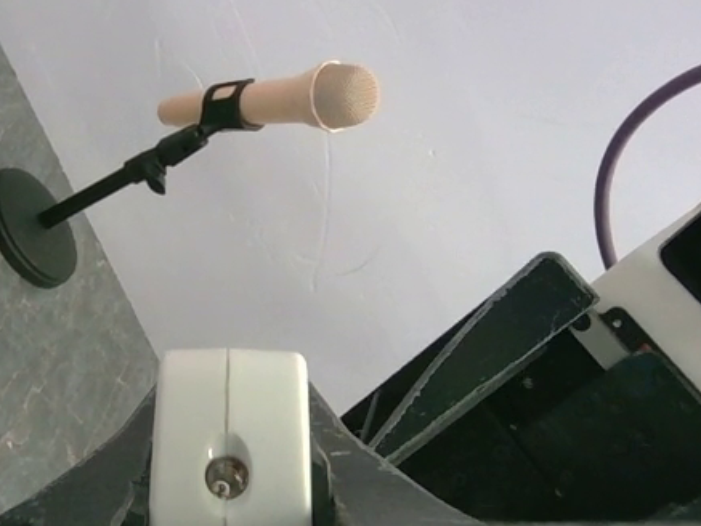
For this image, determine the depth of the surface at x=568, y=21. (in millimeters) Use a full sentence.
From where the picture was taken, the surface at x=568, y=21 is about 750 mm away.
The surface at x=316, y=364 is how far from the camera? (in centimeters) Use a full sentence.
Looking through the camera, the surface at x=316, y=364 is about 82.4 cm away.
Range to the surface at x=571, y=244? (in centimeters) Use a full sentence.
Relative to the camera, the surface at x=571, y=244 sits at a depth of 79.2 cm.
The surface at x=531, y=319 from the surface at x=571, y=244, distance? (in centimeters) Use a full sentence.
The distance of the surface at x=531, y=319 from the surface at x=571, y=244 is about 60.4 cm.
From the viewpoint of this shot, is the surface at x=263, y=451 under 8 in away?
yes
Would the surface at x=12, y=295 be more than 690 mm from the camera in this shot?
no
